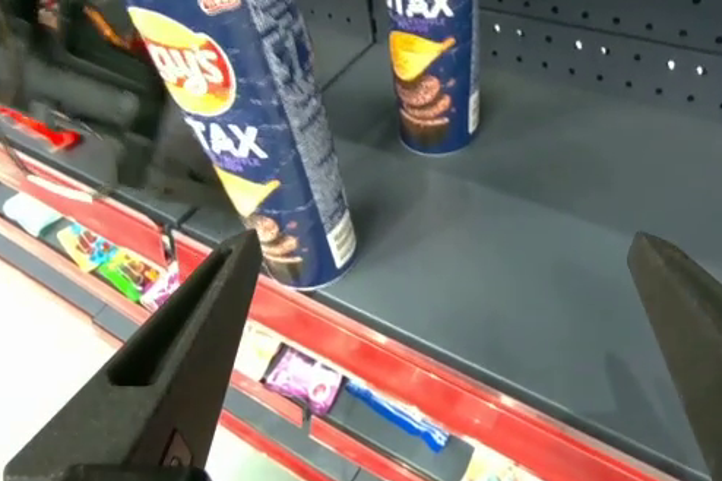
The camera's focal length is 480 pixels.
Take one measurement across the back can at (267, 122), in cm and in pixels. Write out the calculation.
Real span ≈ 6.0 cm
Edges: (207, 153), (319, 96)
Span in pixels = √((319 - 207)² + (153 - 96)²) = 126 px
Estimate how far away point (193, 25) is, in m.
0.172
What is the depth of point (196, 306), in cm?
9.4
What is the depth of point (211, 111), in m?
0.204
